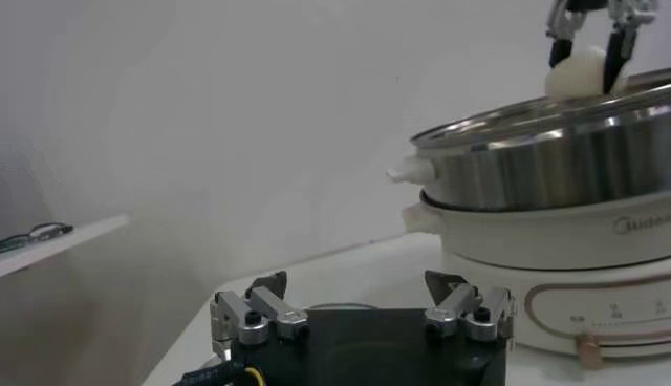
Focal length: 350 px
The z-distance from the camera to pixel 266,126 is 711 mm.
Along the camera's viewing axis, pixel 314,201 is 739 mm out.
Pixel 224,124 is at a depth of 710 mm.
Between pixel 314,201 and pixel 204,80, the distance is 332 mm.
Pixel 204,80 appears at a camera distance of 695 mm.
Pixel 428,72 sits 690 mm from the camera.
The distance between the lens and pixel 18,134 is 714 mm.
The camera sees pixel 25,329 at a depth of 790 mm.
